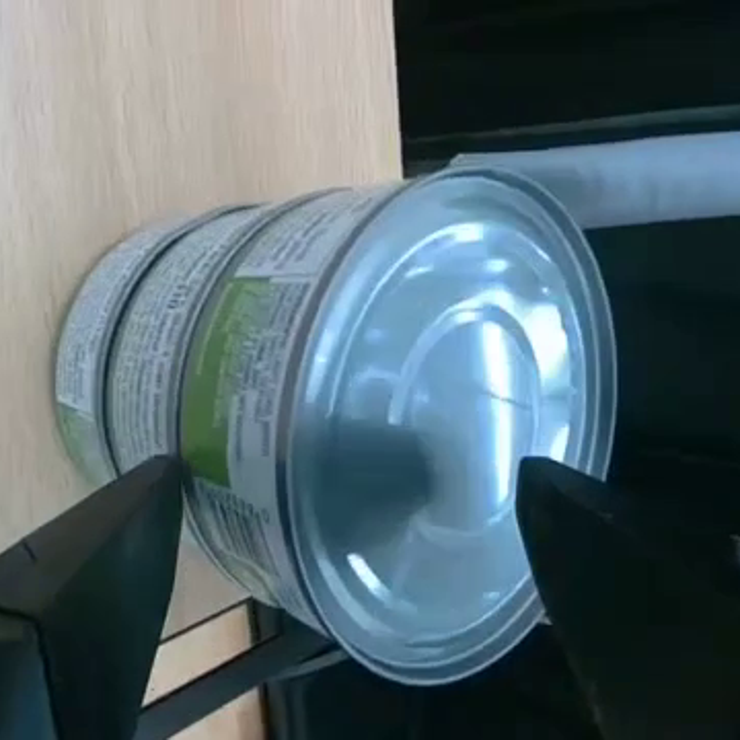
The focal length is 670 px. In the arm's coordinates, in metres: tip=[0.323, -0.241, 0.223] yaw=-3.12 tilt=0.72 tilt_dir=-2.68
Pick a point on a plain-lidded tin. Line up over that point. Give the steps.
Plain-lidded tin: pixel (401, 358)
Where the gripper would land: (353, 488)
Offset right in the picture ≈ 0.001 m
Offset up in the picture ≈ 0.022 m
Picture right, in the arm's axes = (cos(yaw), sin(yaw)) = (cos(-3.12), sin(-3.12)) = (-1.000, -0.022)
Picture up, in the arm's axes = (-sin(yaw), cos(yaw)) = (0.022, -1.000)
Move = offset right * picture right + offset up * picture up = 0.001 * (-1.000, -0.022) + 0.022 * (0.022, -1.000) = (-0.001, -0.022) m
Goal = tip + move = (0.323, -0.241) + (-0.001, -0.022) = (0.322, -0.263) m
Length of the move = sqrt((-0.001)^2 + (-0.022)^2) = 0.022 m
Lined up already (within 0.02 m)? 0.022 >= 0.02, so no
